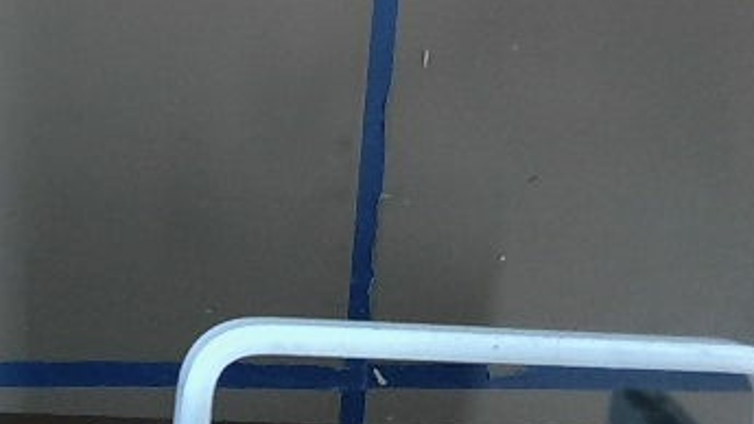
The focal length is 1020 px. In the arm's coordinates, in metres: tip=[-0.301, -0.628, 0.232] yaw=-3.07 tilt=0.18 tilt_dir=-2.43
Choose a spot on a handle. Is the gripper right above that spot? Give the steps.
Handle: pixel (328, 339)
Spot straight below the gripper: (185, 194)
Error right in the image ≈ 0.023 m
Error up in the image ≈ -0.016 m
Image right, in the arm's axes = (cos(yaw), sin(yaw)) = (cos(-3.07), sin(-3.07)) = (-0.997, -0.072)
Image up, in the arm's axes = (-sin(yaw), cos(yaw)) = (0.072, -0.997)
Move = error right × image right + error up × image up = 0.023 × (-0.997, -0.072) + (-0.016) × (0.072, -0.997) = (-0.024, 0.014) m
New position = tip + move = (-0.301, -0.628) + (-0.024, 0.014) = (-0.325, -0.614) m
Length of the move = √((-0.024)² + 0.014²) = 0.028 m
Lined up (within 0.02 m)? 0.028 ≥ 0.02, so no
